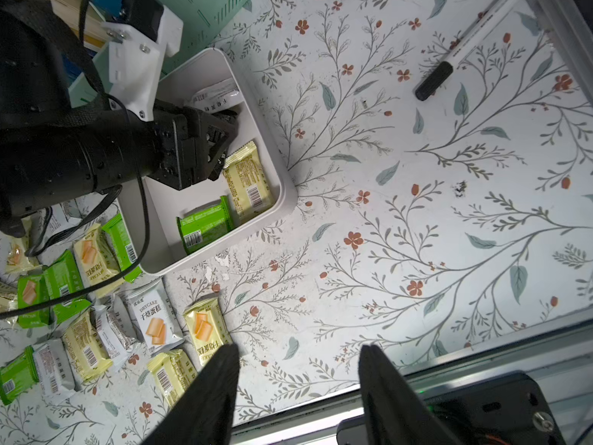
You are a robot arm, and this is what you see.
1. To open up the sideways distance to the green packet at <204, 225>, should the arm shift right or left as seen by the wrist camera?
Right
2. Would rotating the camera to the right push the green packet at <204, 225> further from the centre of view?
Yes
